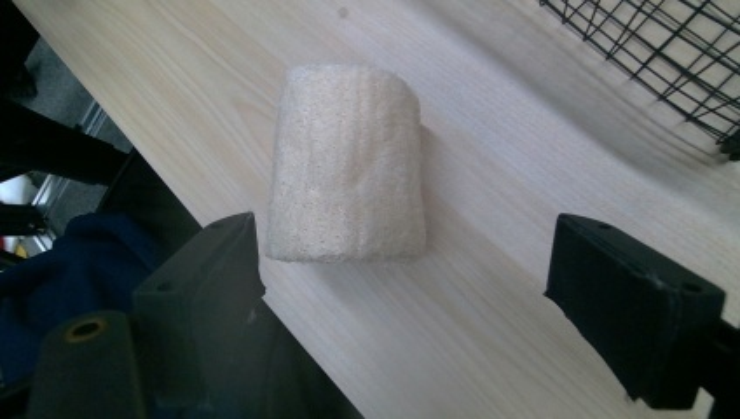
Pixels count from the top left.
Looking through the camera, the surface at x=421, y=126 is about 19.0 centimetres away.
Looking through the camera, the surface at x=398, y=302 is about 18.9 centimetres away.
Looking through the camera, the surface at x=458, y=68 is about 18.4 centimetres away.
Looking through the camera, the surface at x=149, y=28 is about 26.1 centimetres away.
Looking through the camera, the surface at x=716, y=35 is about 14.9 centimetres away.
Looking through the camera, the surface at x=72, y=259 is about 31.2 centimetres away.
